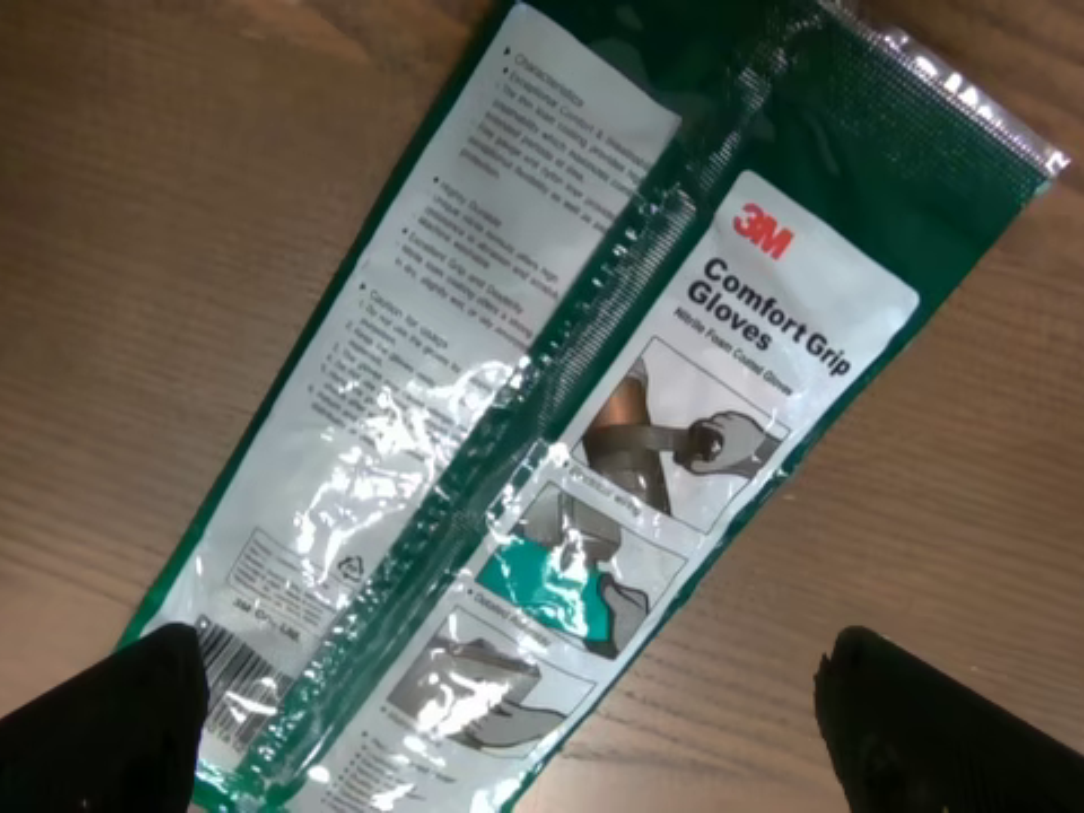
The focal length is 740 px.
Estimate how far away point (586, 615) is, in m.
0.21
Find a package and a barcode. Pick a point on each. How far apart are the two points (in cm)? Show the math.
Package: at (710, 184), depth: about 17.9 cm
Barcode: at (247, 685), depth: about 22.4 cm
Gap in the image plane: about 19.0 cm
Depth gap = 22.4 - 17.9 = 4.5 cm
Straight-line distance = sqrt(gap in the image plane^2 + depth gap^2) = sqrt(19.0^2 + 4.5^2) = 19.5 cm
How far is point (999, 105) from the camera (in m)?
0.18
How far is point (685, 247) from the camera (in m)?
0.18
